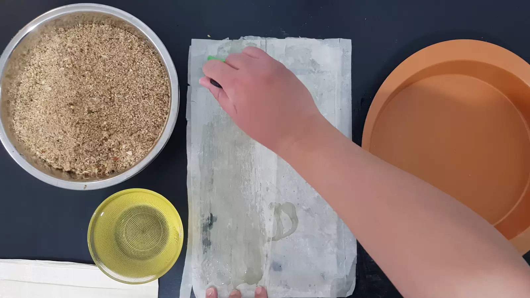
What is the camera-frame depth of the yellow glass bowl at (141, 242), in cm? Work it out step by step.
Opposite edges: (87, 236), (183, 236)
Actual size across the view ≈ 16.7 cm
Size in the image = 183 - 87 = 96 px
Focal length ≈ 310 px
Depth = focal length × actual size / size in the image = 310 × 16.7 / 96 = 53.9 cm
